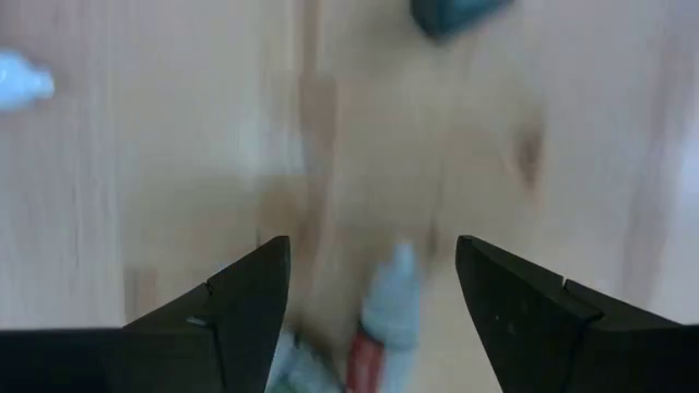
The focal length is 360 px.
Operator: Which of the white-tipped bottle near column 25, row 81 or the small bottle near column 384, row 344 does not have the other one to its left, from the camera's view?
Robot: The white-tipped bottle
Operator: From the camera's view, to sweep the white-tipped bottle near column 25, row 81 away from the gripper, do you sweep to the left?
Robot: Yes
